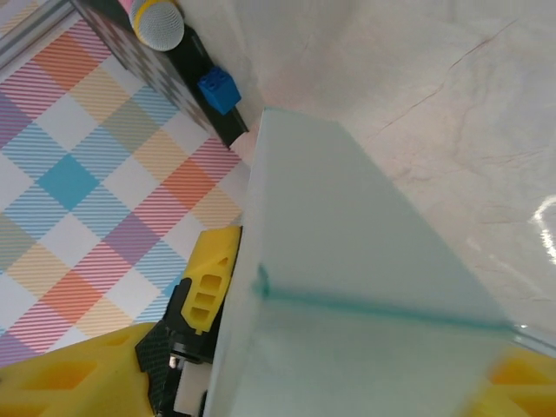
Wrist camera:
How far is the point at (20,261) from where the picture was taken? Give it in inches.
Roughly 27.4 inches.
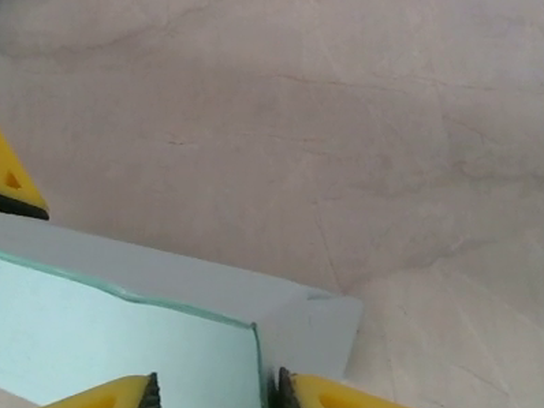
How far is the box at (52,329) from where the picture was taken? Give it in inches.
Roughly 5.0 inches.
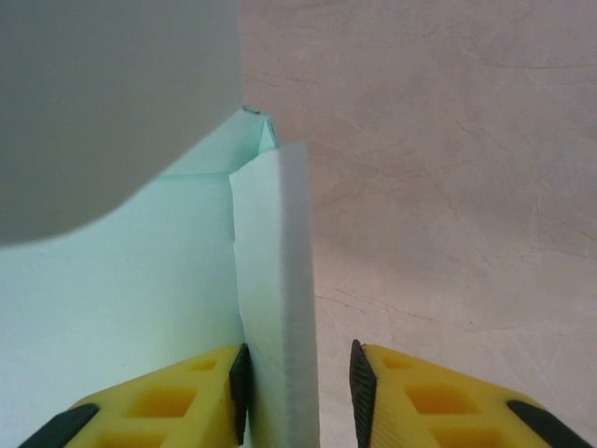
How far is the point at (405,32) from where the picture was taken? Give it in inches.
Roughly 8.6 inches.
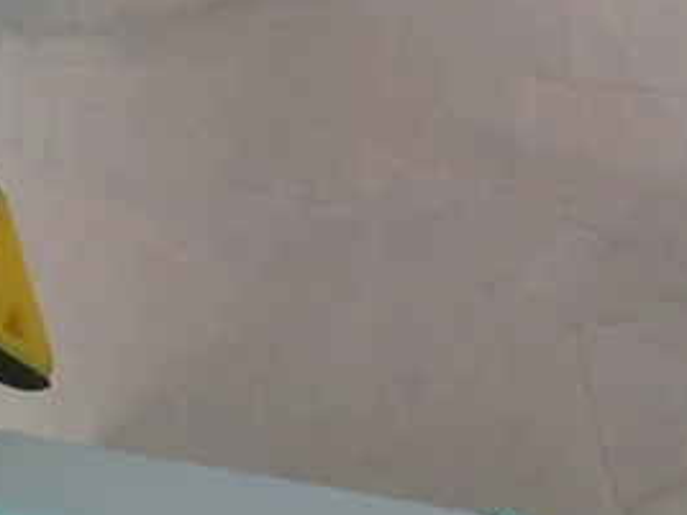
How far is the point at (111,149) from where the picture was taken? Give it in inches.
Roughly 12.1 inches.
